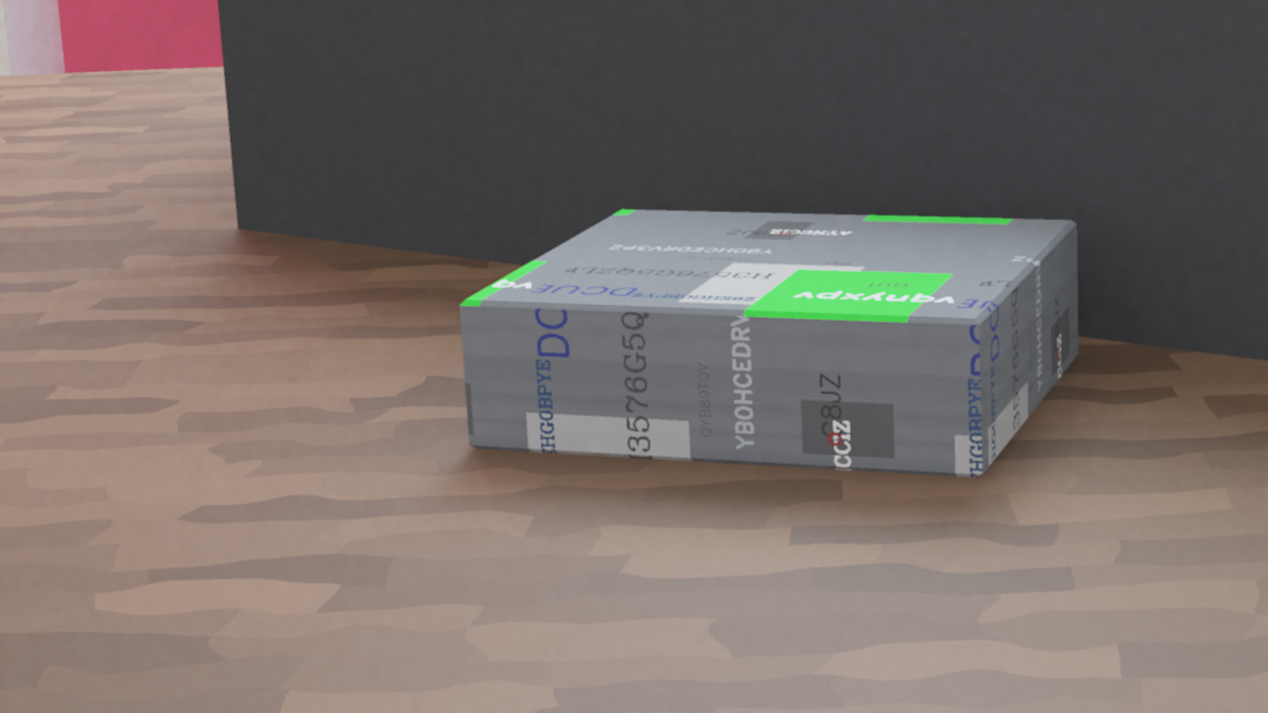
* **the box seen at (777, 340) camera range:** 0.416 meters
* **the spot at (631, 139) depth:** 0.546 meters
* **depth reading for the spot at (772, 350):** 0.417 meters
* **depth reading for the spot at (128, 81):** 0.867 meters
